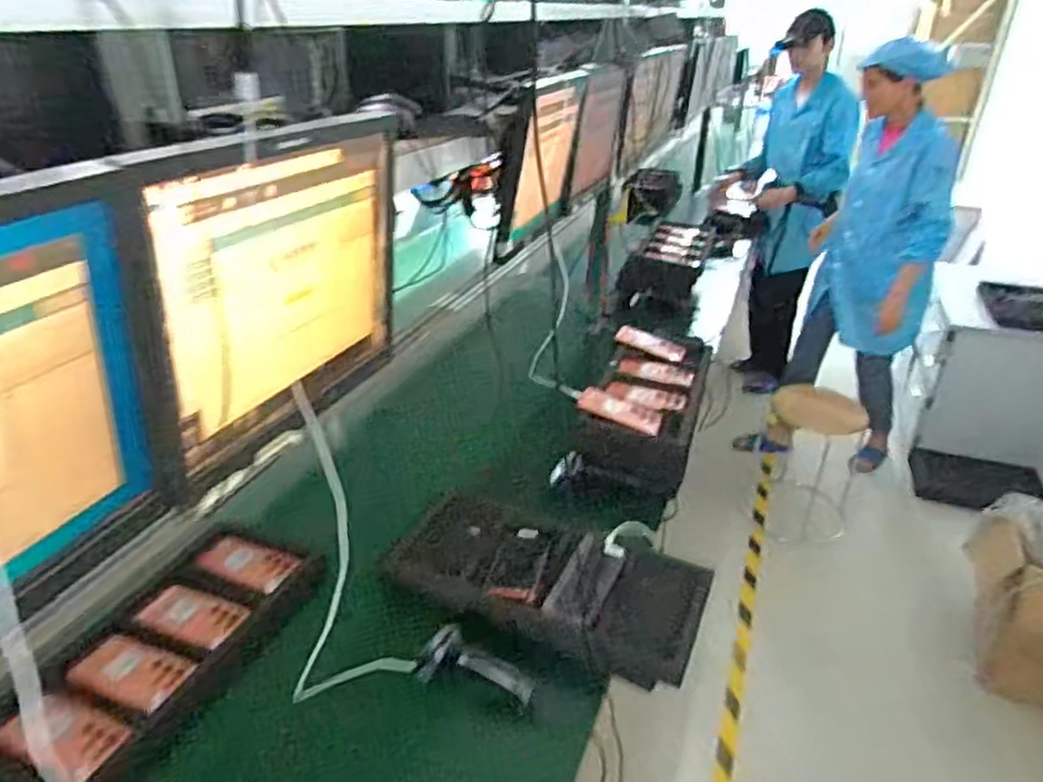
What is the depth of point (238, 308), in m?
0.699
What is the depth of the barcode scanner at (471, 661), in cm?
102.9
